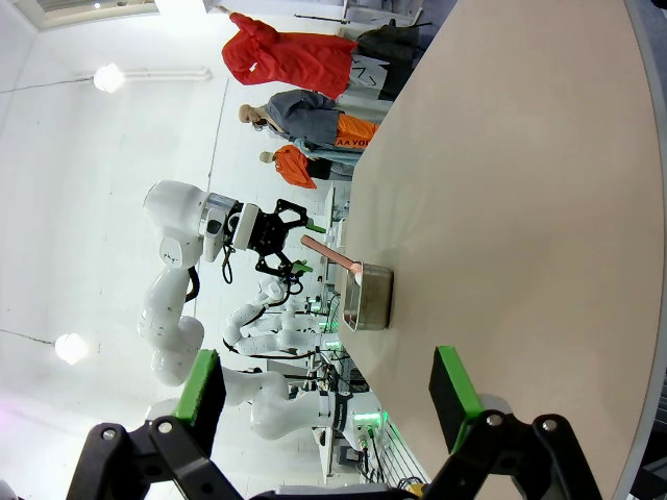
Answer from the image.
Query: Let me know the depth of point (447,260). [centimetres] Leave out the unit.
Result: 41.6
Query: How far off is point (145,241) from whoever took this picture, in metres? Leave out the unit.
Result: 4.319
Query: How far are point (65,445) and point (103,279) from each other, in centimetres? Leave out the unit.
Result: 206.5
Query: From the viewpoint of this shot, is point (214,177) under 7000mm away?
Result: yes
